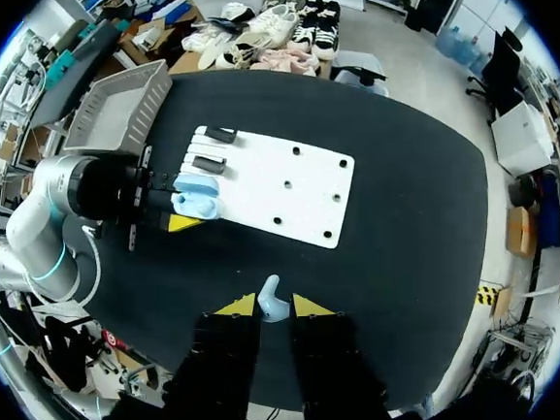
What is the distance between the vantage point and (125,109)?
0.401 metres

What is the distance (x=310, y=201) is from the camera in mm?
322

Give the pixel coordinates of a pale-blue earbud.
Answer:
(271,300)

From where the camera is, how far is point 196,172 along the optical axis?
342 mm

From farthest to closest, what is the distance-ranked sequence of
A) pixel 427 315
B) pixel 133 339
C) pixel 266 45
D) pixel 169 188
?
pixel 266 45 → pixel 133 339 → pixel 427 315 → pixel 169 188

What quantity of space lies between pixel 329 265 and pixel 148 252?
33.9cm

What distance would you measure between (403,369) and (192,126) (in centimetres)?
67.0

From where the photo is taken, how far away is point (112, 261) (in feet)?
1.112

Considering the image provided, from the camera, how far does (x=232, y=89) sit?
0.376 m

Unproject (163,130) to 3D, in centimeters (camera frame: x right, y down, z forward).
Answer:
(-25.4, -17.8, 37.3)

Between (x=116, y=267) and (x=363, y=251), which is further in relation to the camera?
(x=116, y=267)

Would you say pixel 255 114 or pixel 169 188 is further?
pixel 255 114

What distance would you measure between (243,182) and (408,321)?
0.397 metres

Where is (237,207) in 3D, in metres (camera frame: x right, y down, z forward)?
(-0.069, -0.005, 0.329)

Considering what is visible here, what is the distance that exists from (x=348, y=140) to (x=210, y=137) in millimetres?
247

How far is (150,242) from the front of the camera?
0.338 metres

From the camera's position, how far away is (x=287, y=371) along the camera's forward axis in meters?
0.290

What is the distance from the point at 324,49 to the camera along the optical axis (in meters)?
0.609
